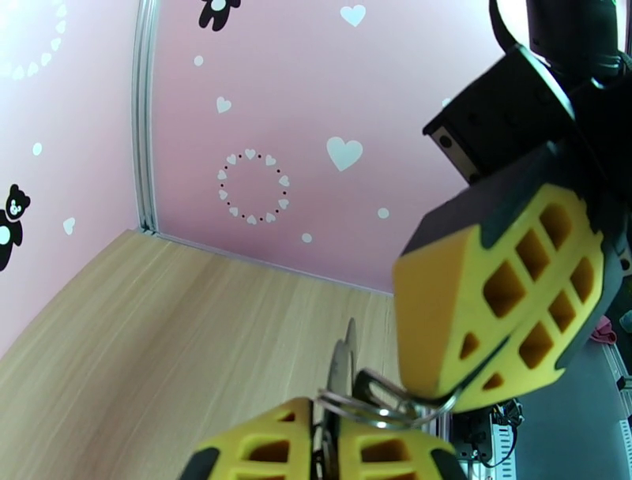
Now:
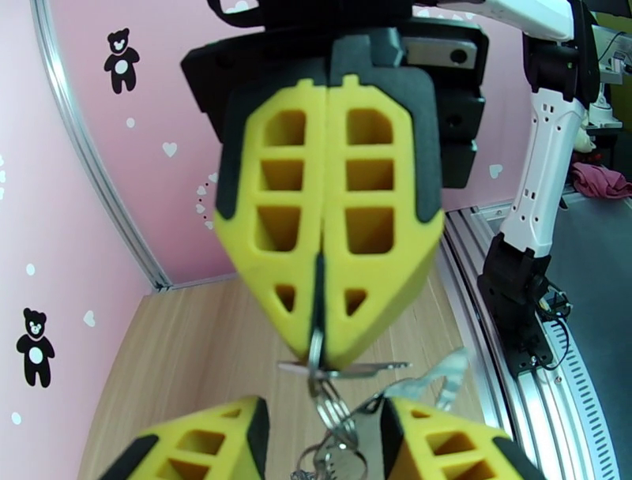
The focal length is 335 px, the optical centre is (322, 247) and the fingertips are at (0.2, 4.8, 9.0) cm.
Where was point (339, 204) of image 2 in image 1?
[539, 314]
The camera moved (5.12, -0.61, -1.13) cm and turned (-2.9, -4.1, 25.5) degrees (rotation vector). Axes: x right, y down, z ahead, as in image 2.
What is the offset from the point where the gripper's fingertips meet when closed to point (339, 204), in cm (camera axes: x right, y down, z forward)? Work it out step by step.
In image 1: (539, 314)
Lens distortion: too large to triangulate
Depth ≈ 7.2 cm
Right of the camera = (x - centre x) * depth / focal length = (339 - 322) * 7.2 / 335 = 0.4 cm
Down from the camera = (y - centre y) * depth / focal length = (204 - 247) * 7.2 / 335 = -0.9 cm
Offset = (right, down, depth) - fingertips = (0.4, -0.9, 7.2) - (0.2, 4.8, 9.0) = (0.2, -5.7, -1.8) cm
Between the fingers? no
